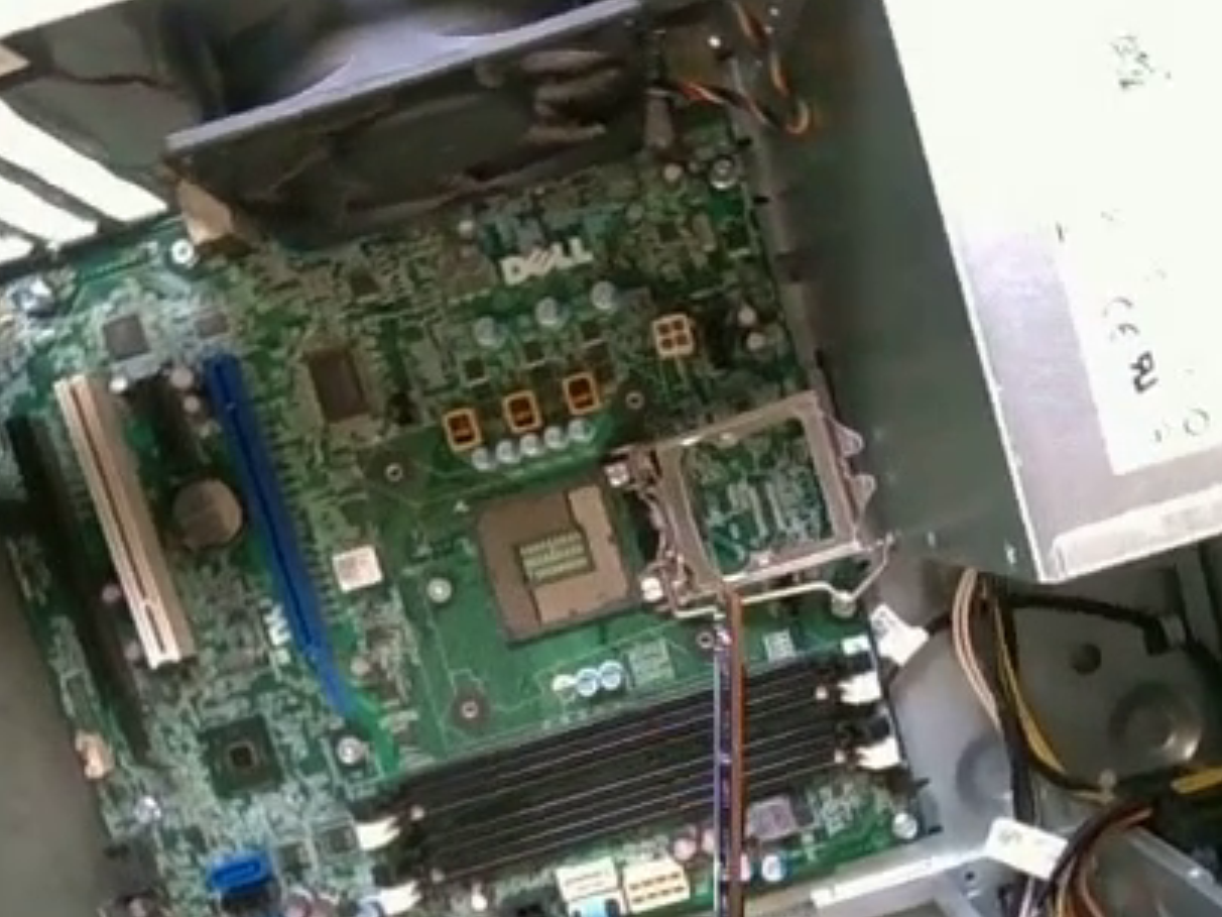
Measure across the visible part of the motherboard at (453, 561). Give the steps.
Actual size: about 25.1 cm
Endpoints: (54, 682), (853, 441)
Size in pixels = sqrt((853 - 54)^2 + (682 - 441)^2) = 835 px
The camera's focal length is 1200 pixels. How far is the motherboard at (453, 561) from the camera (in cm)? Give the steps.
Depth = focal length * actual size / size in pixels = 1200 * 25.1 / 835 = 36.1 cm
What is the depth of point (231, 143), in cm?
21.4
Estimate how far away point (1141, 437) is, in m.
0.22
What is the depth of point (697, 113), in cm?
34.4
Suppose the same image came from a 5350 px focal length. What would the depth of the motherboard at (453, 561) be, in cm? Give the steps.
Depth = focal length * actual size / size in pixels = 5350 * 25.1 / 835 = 160.8 cm
